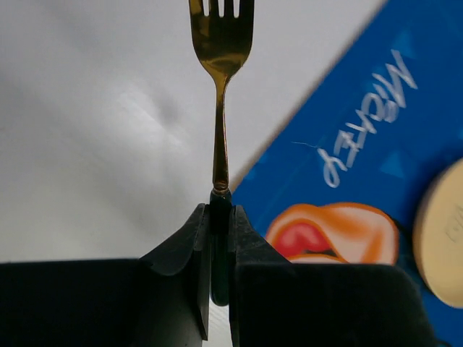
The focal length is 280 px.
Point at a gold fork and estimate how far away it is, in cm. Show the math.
Pixel: (222, 39)
Opposite edges: (221, 16), (221, 194)
Apparent span = 194 − 16 = 178 px
True span ≈ 7.7 cm
Depth = focal length × true span / apparent span = 280 × 7.7 / 178 = 12.1 cm
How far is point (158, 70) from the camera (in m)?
0.253
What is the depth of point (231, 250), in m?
0.086
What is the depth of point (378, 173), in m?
0.333
